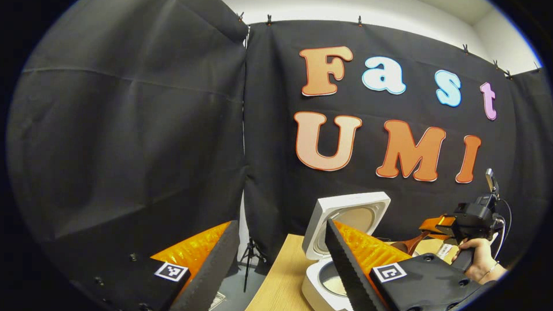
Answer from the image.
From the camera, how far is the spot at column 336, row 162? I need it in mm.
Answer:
850
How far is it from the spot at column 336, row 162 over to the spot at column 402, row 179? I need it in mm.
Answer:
356
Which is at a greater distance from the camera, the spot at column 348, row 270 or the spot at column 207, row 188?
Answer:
spot at column 207, row 188
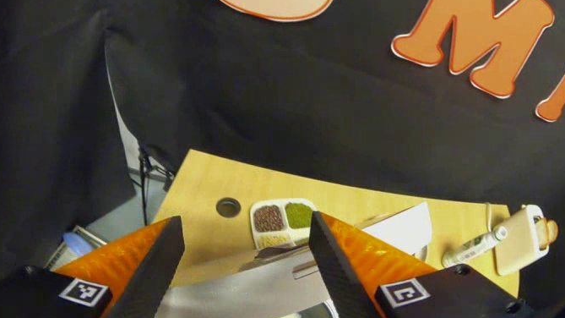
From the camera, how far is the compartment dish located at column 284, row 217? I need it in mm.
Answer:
570
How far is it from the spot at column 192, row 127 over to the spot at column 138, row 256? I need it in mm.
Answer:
713
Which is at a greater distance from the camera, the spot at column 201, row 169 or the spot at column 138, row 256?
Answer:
spot at column 201, row 169
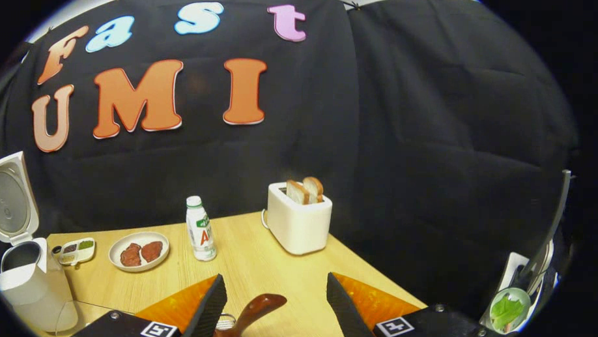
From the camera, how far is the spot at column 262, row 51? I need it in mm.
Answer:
733
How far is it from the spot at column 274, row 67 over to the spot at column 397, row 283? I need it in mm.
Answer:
1229
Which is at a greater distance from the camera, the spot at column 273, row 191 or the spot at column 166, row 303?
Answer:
spot at column 273, row 191
